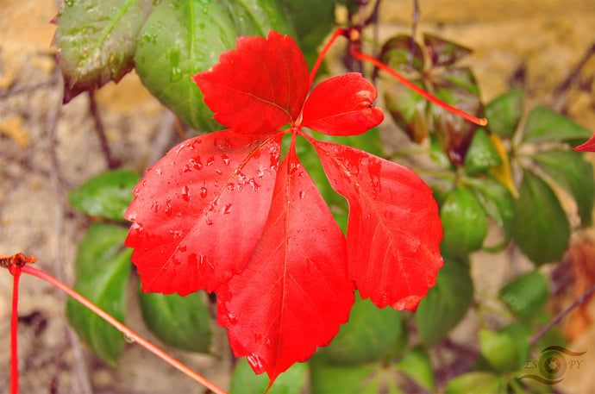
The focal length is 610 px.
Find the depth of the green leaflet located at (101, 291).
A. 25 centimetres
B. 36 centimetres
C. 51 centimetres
A. 25 centimetres
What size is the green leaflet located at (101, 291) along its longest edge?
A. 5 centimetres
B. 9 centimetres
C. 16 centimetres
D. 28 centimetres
A. 5 centimetres
